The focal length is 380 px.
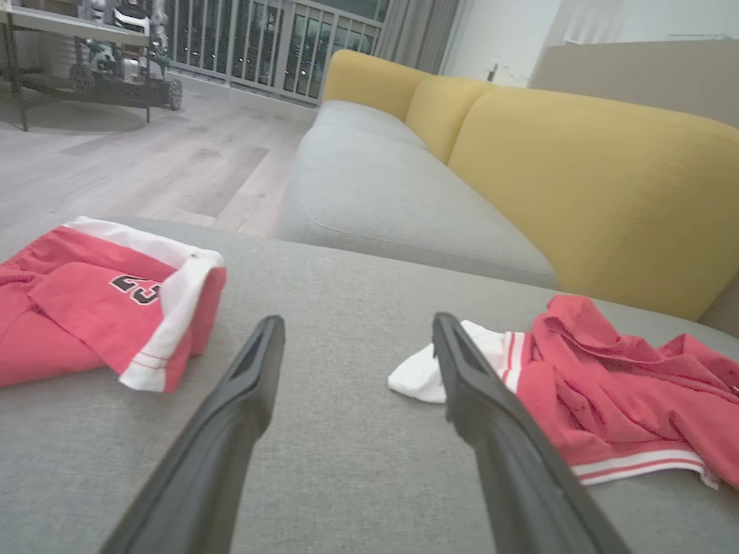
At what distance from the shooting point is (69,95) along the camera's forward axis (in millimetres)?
2080

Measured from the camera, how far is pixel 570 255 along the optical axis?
2.673 feet

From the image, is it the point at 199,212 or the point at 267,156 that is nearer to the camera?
the point at 199,212

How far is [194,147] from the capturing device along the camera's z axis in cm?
203.0

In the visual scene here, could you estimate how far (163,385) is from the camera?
189 millimetres

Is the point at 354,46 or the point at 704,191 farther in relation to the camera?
the point at 354,46

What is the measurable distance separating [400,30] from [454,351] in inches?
156.42

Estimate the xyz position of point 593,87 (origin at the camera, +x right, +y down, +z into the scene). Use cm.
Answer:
(81.0, -68.6, 138.5)

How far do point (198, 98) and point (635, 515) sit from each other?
153.03 inches

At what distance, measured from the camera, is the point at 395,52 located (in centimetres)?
346.0

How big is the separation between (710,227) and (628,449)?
63.7 cm

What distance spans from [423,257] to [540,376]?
1.449 feet

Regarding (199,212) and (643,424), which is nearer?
(643,424)

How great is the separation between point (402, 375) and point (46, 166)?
167.9 centimetres

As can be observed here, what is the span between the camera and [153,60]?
251.0 centimetres

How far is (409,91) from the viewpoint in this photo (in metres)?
2.727

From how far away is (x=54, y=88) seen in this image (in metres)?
2.054

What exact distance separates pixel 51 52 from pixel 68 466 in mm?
3571

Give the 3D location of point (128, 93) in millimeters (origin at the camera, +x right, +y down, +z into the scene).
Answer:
(-1572, -1201, 2395)

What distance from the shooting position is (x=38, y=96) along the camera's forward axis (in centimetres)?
208.5

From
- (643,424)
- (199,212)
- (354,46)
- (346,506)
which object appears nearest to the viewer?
(346,506)

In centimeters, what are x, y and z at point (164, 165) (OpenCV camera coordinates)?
(-91.5, -49.8, 165.3)

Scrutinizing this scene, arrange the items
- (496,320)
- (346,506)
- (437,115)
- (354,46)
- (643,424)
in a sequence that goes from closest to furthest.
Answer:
(346,506)
(643,424)
(496,320)
(437,115)
(354,46)
